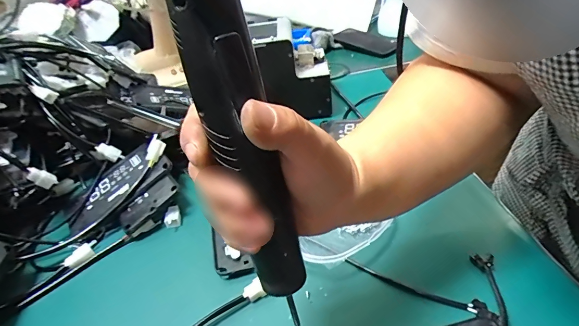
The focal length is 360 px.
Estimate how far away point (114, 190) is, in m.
0.497
